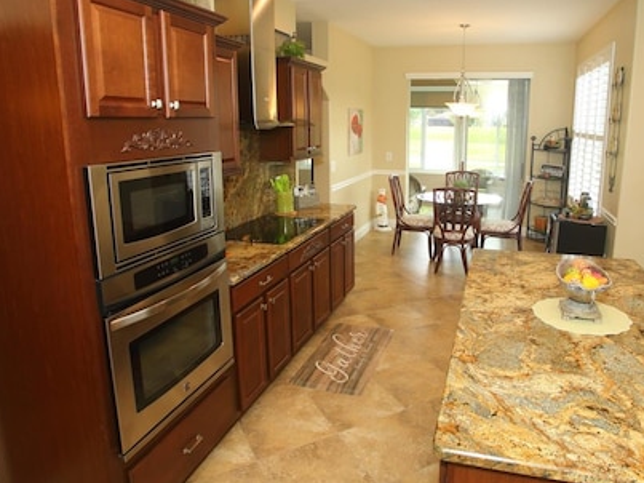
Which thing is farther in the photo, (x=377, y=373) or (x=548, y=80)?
(x=548, y=80)

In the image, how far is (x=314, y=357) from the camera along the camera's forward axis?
3632 mm

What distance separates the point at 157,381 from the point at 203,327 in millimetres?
352

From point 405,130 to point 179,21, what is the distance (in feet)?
18.0

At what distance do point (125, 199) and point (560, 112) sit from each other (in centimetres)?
642

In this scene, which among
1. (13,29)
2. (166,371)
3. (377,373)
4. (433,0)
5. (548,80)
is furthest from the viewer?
(548,80)

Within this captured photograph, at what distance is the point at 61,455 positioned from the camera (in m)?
2.01

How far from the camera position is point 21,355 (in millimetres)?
1966

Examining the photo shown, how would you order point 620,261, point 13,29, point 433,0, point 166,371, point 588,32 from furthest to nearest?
1. point 588,32
2. point 433,0
3. point 620,261
4. point 166,371
5. point 13,29

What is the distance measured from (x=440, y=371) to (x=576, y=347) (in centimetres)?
179

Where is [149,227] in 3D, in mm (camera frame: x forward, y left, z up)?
(1980, 680, 64)

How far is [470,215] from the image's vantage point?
5.18 meters

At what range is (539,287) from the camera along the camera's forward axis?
7.28ft

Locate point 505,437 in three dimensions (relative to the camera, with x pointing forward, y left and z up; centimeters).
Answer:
(123, -49, -52)

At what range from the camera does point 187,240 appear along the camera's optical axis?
2.21 metres

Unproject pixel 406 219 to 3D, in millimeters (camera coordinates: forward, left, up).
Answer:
(6086, -1151, 300)

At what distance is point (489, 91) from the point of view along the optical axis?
7.53m

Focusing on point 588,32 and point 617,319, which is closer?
point 617,319

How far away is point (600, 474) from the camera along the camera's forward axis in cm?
109

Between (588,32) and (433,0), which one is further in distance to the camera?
(588,32)

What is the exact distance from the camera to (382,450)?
2.61 metres

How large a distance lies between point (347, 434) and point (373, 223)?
4.97 m

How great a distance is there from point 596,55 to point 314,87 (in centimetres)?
320
